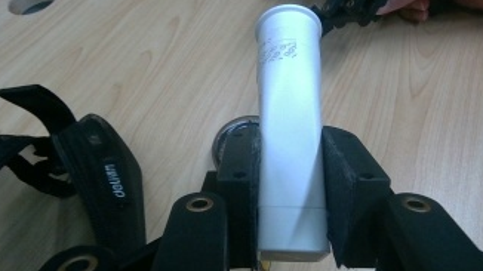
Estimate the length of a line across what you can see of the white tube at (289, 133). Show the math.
True size ≈ 2.0 cm
Endpoints: (262, 133), (321, 133)
Size in pixels = 321 − 262 = 59 px
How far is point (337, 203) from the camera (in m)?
0.09
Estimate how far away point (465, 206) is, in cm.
19.5
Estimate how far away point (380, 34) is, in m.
0.28
